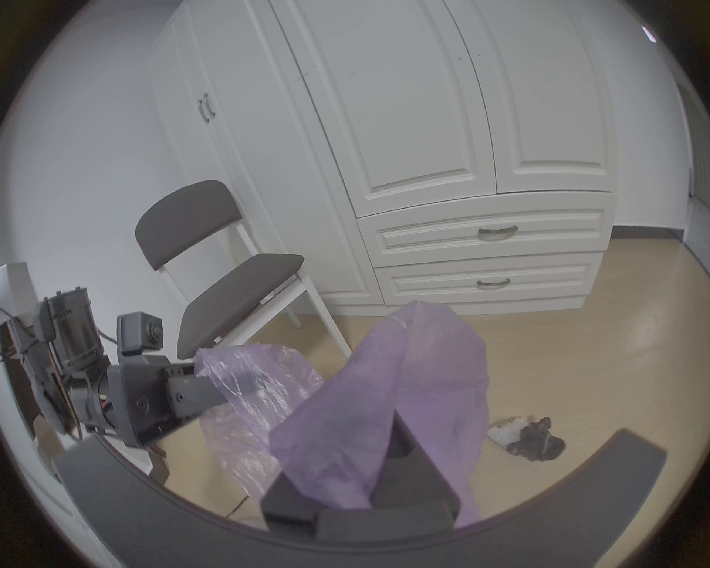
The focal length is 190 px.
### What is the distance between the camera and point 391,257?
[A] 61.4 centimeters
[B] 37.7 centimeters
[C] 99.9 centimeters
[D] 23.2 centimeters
A

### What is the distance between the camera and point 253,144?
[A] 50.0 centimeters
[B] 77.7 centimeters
A

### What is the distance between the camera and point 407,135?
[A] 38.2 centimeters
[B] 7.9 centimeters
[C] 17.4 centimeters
A

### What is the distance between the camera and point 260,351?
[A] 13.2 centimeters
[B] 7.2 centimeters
A

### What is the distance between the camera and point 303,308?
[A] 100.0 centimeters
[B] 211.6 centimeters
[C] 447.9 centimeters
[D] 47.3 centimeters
A

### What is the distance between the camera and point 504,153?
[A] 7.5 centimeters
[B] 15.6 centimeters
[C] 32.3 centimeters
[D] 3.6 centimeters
C

